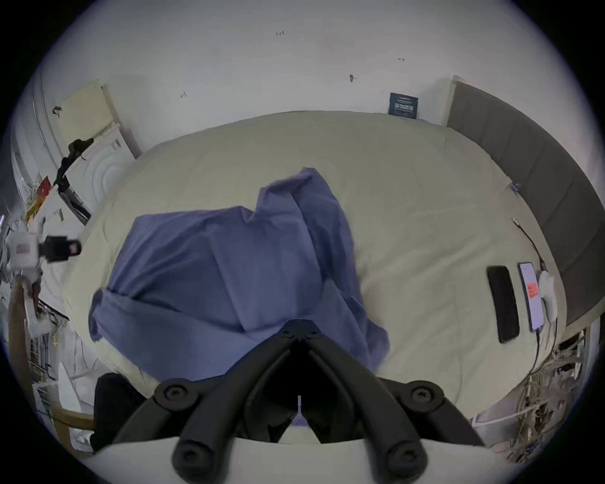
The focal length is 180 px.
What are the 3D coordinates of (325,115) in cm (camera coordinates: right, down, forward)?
(11.0, -59.8, 70.6)

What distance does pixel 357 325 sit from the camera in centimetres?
17.4

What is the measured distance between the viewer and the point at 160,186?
0.470 metres

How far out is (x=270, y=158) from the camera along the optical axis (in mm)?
463

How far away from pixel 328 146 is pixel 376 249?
358 millimetres

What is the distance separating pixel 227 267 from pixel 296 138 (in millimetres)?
489

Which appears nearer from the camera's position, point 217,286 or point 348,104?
point 217,286

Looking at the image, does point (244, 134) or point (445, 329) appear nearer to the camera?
point (445, 329)

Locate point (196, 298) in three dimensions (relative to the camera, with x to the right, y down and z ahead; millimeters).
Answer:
(-158, 83, 229)

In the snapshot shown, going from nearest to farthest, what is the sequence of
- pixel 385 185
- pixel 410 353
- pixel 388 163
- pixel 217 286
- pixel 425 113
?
pixel 410 353
pixel 217 286
pixel 385 185
pixel 388 163
pixel 425 113

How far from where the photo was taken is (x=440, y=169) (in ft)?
1.243

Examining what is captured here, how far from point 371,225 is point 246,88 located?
1.003 metres

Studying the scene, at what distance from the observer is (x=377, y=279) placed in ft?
0.800

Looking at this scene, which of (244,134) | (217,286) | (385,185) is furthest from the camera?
(244,134)

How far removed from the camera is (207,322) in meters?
0.211

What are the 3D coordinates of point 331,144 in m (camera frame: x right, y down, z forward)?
(0.087, -0.297, 0.486)

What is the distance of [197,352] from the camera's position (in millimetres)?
190

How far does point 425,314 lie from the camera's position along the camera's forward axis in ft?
0.669

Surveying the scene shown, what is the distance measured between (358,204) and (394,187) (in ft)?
0.357

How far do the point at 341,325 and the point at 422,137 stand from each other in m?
0.732

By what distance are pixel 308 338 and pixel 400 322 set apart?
7.46 inches

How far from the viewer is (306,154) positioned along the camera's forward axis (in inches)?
17.93

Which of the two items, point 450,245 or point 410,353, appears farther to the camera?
point 450,245
